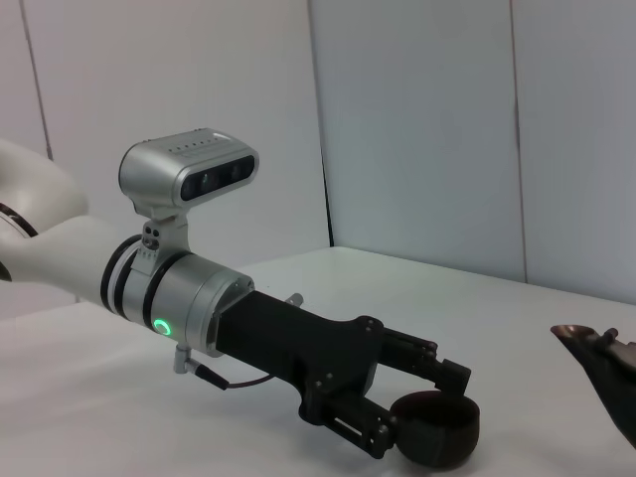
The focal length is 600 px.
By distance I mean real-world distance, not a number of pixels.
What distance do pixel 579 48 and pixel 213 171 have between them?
420mm

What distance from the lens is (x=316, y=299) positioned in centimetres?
73.7

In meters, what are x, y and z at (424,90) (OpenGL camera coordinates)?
(0.130, 0.194, -0.787)

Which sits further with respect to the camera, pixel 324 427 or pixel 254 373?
pixel 254 373

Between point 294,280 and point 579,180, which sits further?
point 294,280

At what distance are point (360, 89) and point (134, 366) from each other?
52.8 centimetres

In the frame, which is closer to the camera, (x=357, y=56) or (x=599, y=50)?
(x=599, y=50)

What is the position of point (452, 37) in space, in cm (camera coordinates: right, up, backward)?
(15.4, 24.3, -72.7)

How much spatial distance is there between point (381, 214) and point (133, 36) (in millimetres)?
434

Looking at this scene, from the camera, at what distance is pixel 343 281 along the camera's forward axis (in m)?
0.813

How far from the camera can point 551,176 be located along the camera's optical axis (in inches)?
26.01

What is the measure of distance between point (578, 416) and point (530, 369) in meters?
0.080

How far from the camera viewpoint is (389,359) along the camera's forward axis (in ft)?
1.254

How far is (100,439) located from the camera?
43.6 cm

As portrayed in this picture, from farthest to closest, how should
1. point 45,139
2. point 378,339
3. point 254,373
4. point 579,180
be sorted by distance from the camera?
point 45,139, point 579,180, point 254,373, point 378,339

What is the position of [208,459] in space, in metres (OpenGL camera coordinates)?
(-0.076, -0.143, -0.394)

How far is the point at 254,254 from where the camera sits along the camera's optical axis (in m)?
0.981

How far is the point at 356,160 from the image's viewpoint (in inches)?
37.40

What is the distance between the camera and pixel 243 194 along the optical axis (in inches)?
37.52

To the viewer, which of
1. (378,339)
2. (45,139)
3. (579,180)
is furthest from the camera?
(45,139)

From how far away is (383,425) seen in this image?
32.6cm

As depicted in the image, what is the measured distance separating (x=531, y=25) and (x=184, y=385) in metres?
0.499

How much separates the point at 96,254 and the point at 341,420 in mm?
198
